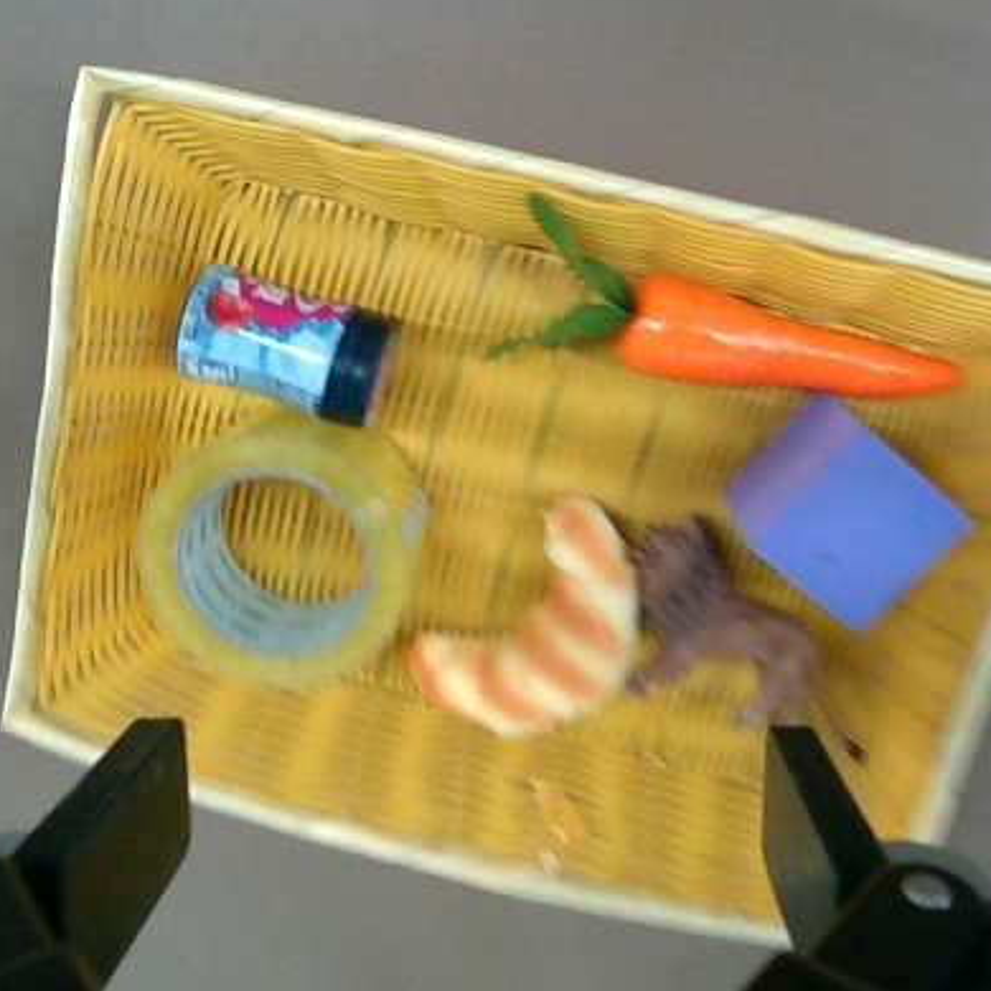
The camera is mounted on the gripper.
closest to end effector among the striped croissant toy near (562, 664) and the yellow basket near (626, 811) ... the striped croissant toy
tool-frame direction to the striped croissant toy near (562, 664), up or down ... down
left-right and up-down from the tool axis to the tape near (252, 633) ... left by 4.5 inches, then down by 2.9 inches
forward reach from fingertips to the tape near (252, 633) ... 9.7 inches
